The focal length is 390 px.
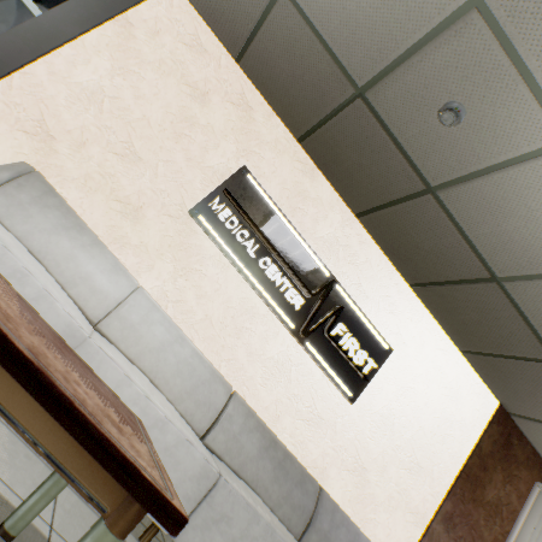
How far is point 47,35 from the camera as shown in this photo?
3003 mm

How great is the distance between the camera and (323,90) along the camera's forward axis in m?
3.35

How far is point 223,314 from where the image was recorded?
3504 millimetres

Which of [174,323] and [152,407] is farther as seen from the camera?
[174,323]

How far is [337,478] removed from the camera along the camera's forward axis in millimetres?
3869

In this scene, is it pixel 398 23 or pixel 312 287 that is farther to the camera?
pixel 312 287

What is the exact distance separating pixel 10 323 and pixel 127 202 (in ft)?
8.51

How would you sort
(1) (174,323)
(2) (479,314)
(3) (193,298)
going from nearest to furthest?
(1) (174,323) → (3) (193,298) → (2) (479,314)

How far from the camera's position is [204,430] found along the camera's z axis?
3.03 metres

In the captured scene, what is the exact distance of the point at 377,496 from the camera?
4048 millimetres

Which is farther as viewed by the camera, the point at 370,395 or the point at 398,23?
the point at 370,395

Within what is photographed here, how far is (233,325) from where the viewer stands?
354 centimetres

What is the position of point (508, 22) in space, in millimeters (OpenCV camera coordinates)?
(1297, -1376, 2237)

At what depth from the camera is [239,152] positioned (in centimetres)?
373

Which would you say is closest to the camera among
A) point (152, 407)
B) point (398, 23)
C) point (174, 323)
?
point (152, 407)

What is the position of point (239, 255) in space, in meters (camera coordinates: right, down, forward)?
(-0.31, -0.14, 3.57)

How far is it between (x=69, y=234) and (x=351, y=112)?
251cm

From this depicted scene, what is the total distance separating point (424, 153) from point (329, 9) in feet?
4.27

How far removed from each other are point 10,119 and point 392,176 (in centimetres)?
325

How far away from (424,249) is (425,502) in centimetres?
265

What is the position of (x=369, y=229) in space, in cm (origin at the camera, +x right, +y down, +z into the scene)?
(102, -45, 424)

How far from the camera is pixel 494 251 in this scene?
11.1 feet

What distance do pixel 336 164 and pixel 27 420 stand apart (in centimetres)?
359
